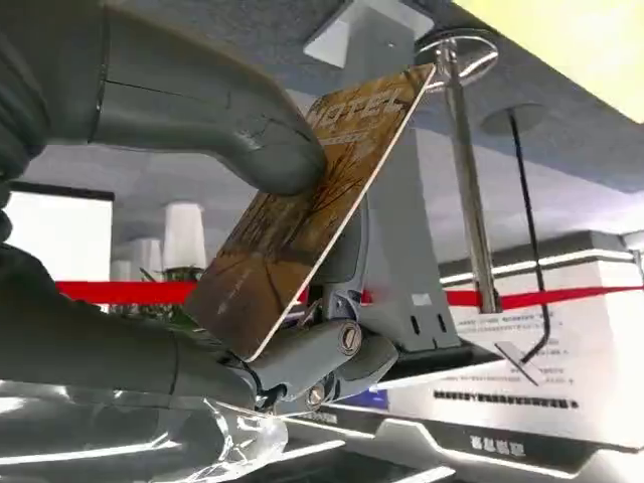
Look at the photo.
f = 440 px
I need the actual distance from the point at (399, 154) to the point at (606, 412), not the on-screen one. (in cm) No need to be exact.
486 centimeters.
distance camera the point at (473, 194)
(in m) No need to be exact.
1.46 meters.
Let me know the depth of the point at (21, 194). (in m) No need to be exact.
2.26 meters.
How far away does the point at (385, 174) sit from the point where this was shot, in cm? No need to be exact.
121 centimeters.
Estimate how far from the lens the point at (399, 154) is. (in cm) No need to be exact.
127 centimeters.
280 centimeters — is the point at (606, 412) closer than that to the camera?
No.
